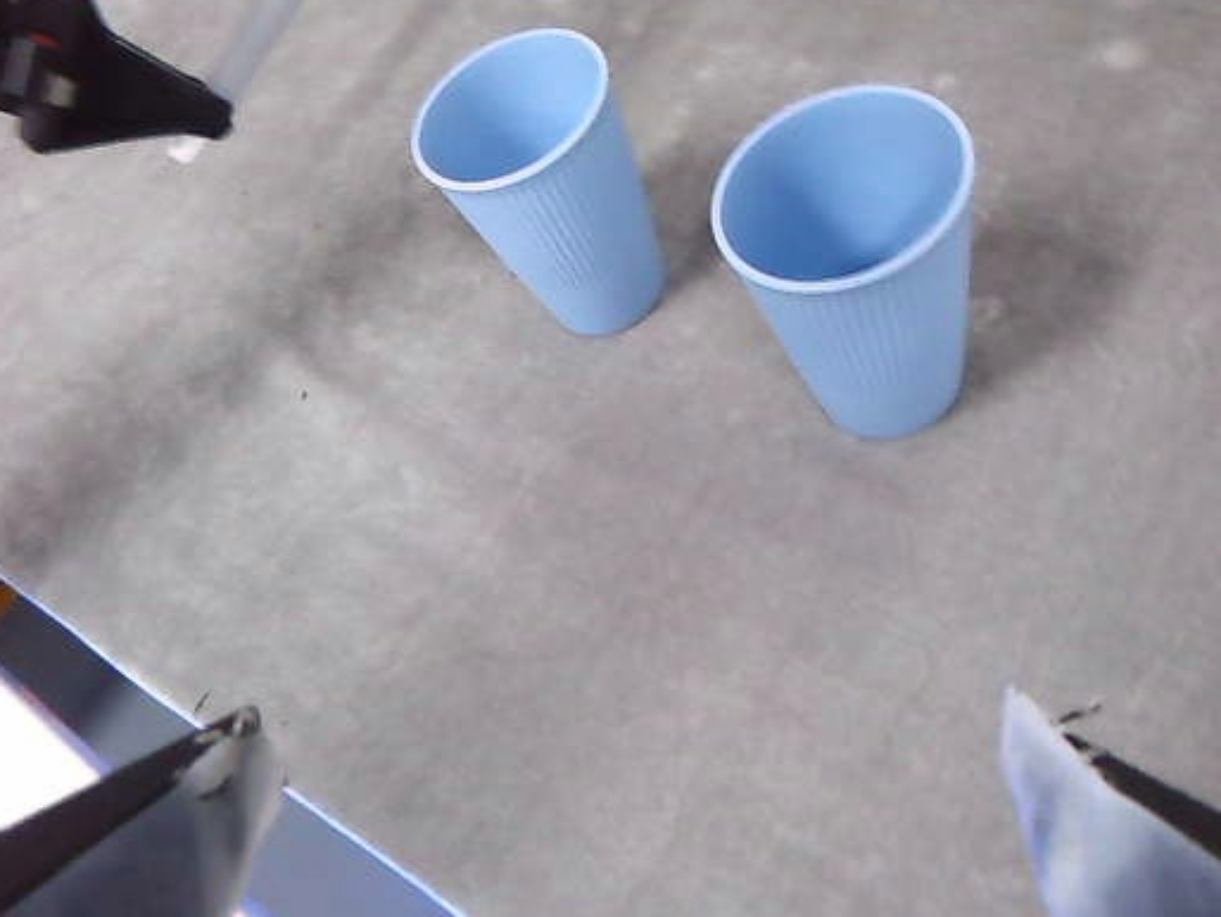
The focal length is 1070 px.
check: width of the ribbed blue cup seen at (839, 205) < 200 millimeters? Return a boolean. True
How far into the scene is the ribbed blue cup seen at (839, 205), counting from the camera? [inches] 15.2 inches or so.
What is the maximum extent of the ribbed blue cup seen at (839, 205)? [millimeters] close to 116 millimeters
